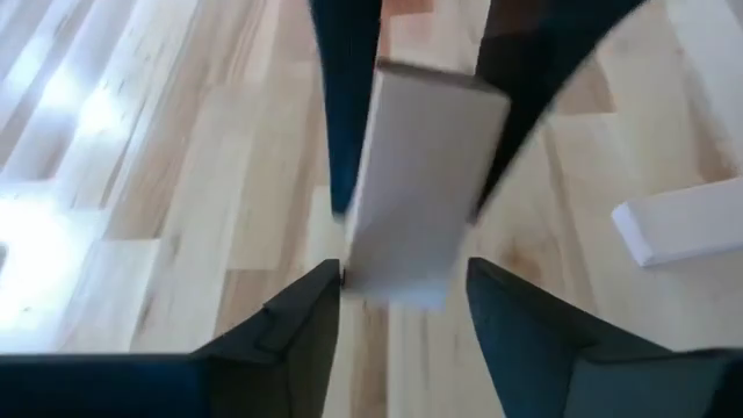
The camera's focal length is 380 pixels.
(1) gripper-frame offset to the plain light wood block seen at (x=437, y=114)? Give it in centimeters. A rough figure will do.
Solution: right: 0 cm, up: 5 cm, back: 1 cm
